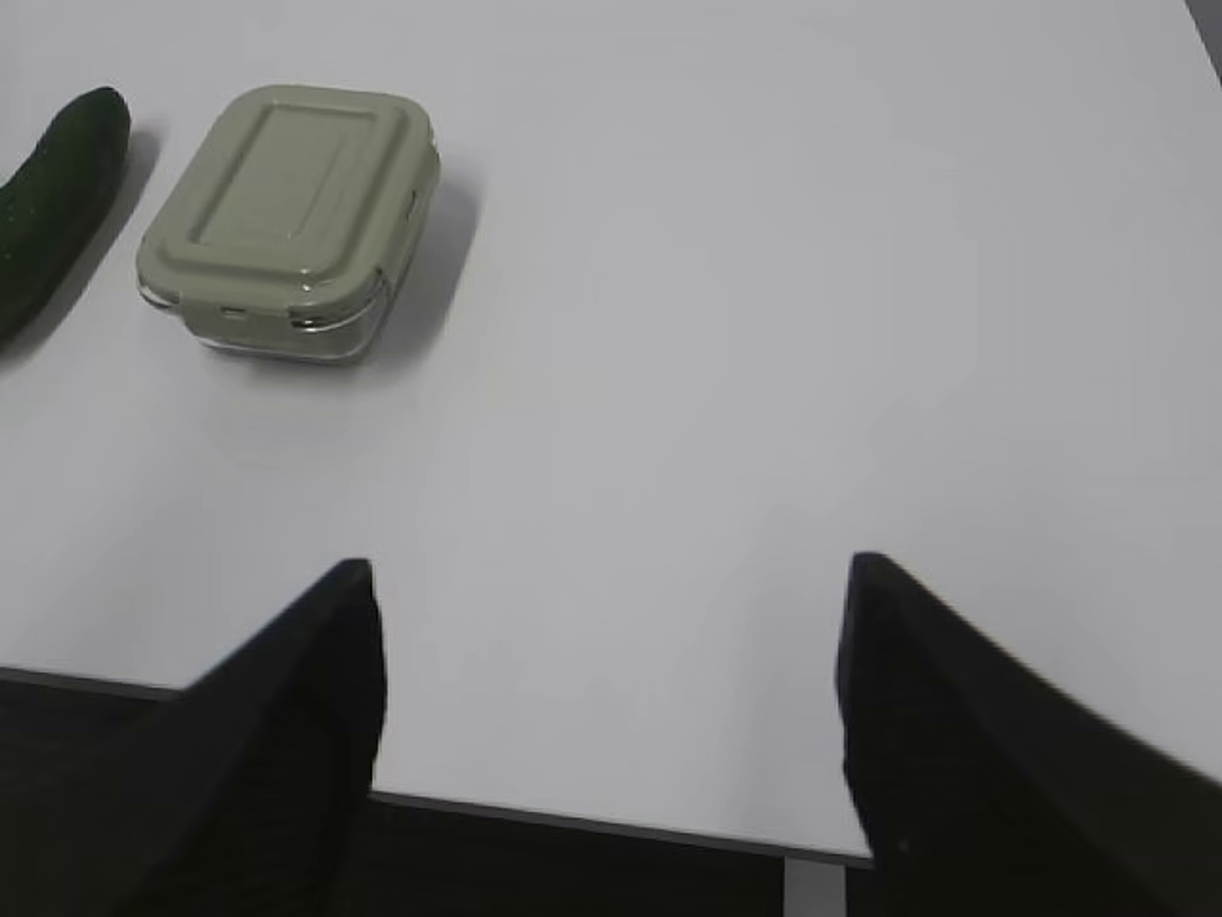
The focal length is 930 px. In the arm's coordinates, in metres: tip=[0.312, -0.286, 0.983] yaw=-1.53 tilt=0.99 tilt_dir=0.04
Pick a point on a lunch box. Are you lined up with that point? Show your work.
Lunch box: pixel (291, 193)
Where the gripper would land, going straight down: (598, 862)
Offset right in the picture ≈ -0.128 m
Offset up in the picture ≈ 0.253 m
Picture right, in the arm's axes = (cos(yaw), sin(yaw)) = (cos(-1.53), sin(-1.53)) = (0.041, -0.999)
Picture up, in the arm's axes = (-sin(yaw), cos(yaw)) = (0.999, 0.041)
Move = offset right · picture right + offset up · picture up = -0.128 · (0.041, -0.999) + 0.253 · (0.999, 0.041) = (0.247, 0.138) m
Target = tip + move = (0.312, -0.286) + (0.247, 0.138) = (0.559, -0.148) m
Distance to move = √(0.247² + 0.138²) = 0.283 m
Lined up (within 0.02 m)? 0.283 ≥ 0.02, so no
